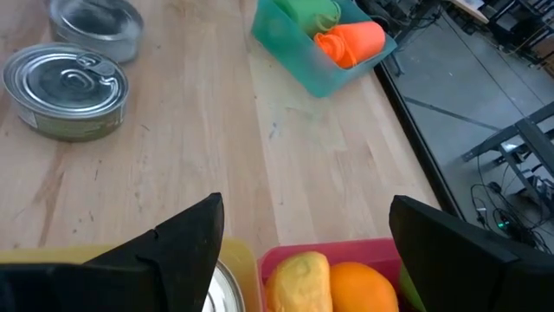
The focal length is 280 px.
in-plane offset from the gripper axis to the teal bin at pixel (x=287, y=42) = Right 0.4 centimetres and up 6.9 centimetres
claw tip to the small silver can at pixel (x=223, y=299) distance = 8.3 centimetres
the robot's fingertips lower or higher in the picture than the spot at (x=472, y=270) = Higher
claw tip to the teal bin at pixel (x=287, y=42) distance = 37.3 centimetres
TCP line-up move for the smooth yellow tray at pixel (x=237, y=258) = Left 3.8 centimetres and down 7.3 centimetres
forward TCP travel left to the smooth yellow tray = 5.4 centimetres
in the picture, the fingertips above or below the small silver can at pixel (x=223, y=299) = Above
